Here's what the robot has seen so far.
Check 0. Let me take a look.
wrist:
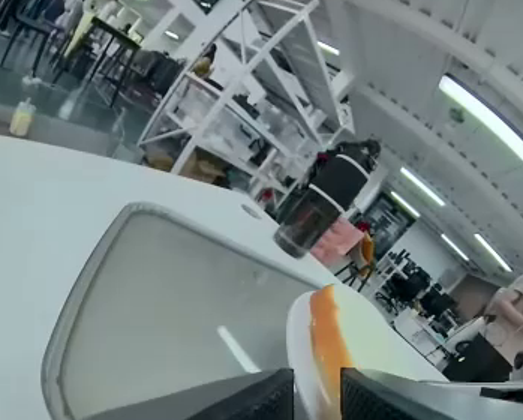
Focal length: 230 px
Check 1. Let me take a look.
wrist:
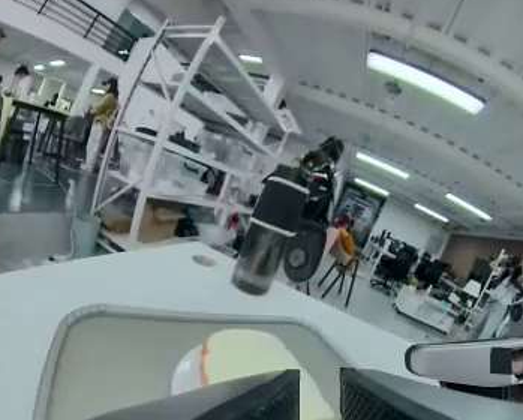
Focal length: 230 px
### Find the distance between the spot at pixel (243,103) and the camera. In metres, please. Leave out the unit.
2.81

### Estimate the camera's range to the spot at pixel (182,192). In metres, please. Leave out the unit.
1.93

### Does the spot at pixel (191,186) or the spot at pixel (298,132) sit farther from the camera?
spot at pixel (298,132)

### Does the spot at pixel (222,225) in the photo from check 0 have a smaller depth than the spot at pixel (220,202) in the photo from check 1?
yes

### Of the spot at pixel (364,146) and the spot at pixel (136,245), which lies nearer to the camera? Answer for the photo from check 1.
spot at pixel (136,245)

